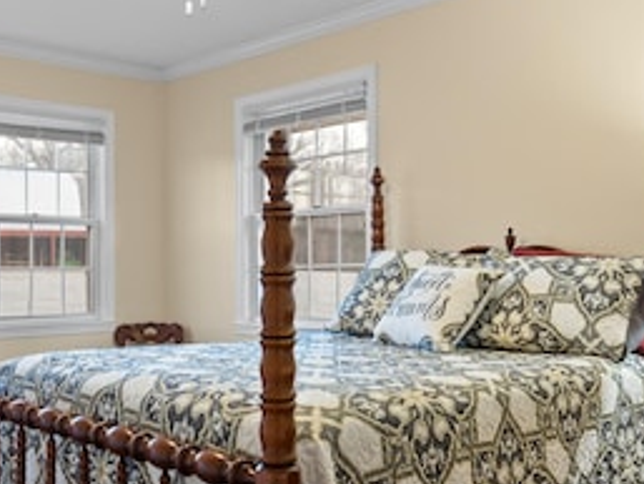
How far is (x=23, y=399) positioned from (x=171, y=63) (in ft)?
10.5

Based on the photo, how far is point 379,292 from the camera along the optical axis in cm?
351

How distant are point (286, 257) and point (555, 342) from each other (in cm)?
150

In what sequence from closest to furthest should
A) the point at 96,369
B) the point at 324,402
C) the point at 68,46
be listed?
the point at 324,402, the point at 96,369, the point at 68,46

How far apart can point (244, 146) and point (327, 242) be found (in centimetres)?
80

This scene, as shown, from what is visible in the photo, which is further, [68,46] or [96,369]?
[68,46]

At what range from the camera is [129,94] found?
5.31 meters

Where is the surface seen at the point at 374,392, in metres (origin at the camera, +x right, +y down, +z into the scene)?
(0.12, 0.35, 2.05)

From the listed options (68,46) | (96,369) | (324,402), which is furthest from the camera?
(68,46)

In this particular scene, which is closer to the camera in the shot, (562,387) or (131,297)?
(562,387)

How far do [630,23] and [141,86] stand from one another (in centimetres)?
299

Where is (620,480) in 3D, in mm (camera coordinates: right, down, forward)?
(861, 699, 2620)

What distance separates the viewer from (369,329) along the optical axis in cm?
340

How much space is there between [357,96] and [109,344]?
208cm

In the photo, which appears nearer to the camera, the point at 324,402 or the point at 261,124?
the point at 324,402

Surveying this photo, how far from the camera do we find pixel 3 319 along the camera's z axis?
15.6ft

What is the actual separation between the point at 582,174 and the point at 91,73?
294cm

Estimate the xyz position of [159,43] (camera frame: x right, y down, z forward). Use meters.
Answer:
(-0.92, -1.10, 4.84)

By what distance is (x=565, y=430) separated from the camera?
2.44m

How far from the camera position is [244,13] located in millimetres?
4352

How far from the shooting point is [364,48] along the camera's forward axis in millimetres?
4371

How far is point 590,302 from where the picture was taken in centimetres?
296

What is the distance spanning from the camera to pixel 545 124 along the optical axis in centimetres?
367
